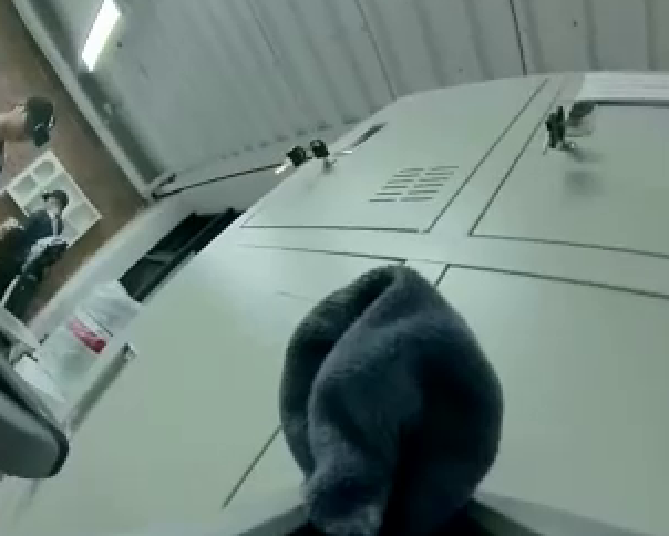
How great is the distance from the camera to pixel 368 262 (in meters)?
0.230

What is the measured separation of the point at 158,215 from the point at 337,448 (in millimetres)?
4388

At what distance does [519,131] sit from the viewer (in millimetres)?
302

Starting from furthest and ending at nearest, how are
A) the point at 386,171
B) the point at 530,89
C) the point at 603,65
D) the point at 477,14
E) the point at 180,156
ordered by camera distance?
the point at 180,156 > the point at 477,14 > the point at 603,65 > the point at 530,89 > the point at 386,171

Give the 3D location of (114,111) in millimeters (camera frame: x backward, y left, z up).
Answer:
(-4092, 2951, 2107)

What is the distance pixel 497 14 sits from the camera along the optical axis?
3.940 feet

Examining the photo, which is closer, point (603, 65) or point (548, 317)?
point (548, 317)

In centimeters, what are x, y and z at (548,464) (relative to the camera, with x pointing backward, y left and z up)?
(-8.7, -7.2, -6.7)

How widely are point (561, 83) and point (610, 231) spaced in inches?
14.72

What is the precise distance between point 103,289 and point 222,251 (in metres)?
1.252

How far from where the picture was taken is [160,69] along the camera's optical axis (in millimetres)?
2990

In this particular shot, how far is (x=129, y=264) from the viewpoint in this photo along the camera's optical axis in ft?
12.006

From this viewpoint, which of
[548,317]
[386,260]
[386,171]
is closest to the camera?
[548,317]

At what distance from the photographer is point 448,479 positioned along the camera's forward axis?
7.0 centimetres

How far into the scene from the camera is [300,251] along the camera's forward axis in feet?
0.952

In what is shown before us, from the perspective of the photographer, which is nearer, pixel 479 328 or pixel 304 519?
pixel 304 519

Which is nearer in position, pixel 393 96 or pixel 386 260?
pixel 386 260

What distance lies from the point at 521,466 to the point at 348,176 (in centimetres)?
34.5

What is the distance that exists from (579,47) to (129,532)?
5.897ft

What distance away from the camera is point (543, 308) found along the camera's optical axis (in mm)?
137

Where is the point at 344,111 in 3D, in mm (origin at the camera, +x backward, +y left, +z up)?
(-2142, -43, 1019)

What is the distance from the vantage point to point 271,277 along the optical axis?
0.903 ft

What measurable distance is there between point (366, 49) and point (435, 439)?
6.860 feet
